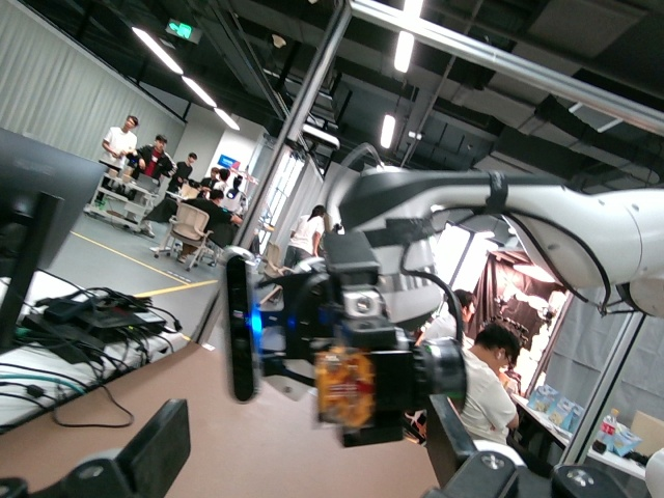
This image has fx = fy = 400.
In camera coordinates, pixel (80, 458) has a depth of 63 centimetres.
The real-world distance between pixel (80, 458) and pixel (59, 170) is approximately 59 centimetres.
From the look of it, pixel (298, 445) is 94 centimetres from the camera.
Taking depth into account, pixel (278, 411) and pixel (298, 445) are 14 centimetres apart.
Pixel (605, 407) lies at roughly 121 centimetres from the camera.
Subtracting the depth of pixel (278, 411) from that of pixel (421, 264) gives -66 centimetres.
